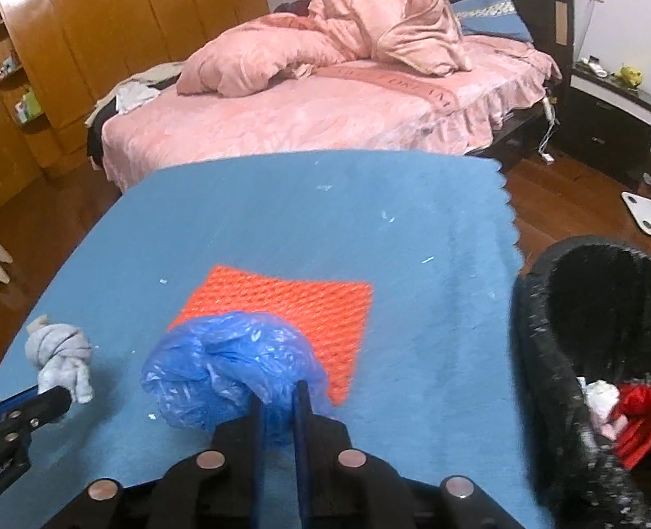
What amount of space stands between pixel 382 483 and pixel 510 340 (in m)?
0.230

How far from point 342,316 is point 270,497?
0.135 metres

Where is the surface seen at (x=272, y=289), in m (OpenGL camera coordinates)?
(-0.042, -0.020, -0.275)

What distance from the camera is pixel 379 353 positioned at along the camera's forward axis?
25.9 centimetres

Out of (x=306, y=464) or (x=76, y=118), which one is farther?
(x=76, y=118)

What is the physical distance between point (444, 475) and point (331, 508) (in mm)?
166

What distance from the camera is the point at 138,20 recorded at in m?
2.132

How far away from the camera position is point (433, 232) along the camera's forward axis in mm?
350

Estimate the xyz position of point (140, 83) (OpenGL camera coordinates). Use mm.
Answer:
(-866, 930, -1391)

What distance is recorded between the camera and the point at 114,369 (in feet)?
0.889

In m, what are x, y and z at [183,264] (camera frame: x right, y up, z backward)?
(-0.156, 0.002, -0.365)

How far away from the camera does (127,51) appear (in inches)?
87.44

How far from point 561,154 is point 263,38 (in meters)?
1.495

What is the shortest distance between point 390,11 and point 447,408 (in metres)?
1.247

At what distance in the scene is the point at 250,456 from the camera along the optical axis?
2.98 inches

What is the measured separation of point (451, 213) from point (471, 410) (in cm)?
22.3

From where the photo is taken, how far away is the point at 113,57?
215.9 cm

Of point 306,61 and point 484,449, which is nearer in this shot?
point 484,449

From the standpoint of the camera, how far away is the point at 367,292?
0.862ft

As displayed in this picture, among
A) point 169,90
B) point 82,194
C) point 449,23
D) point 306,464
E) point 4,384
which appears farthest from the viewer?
point 82,194

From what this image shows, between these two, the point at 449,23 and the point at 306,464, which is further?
the point at 449,23

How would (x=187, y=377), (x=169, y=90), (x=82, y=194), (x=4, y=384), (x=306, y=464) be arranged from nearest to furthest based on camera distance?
(x=306, y=464) → (x=187, y=377) → (x=4, y=384) → (x=169, y=90) → (x=82, y=194)

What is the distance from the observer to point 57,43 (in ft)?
5.690
